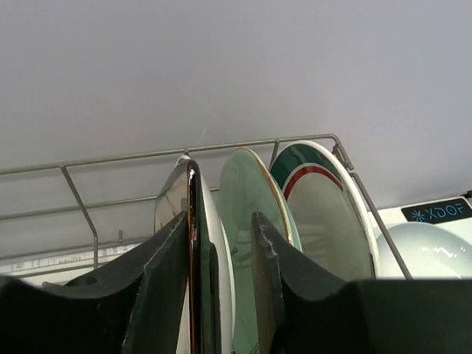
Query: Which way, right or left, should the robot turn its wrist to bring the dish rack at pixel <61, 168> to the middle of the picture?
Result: Left
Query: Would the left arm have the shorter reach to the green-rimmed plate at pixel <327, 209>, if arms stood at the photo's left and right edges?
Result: No
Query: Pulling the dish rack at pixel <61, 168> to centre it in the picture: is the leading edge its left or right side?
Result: Right
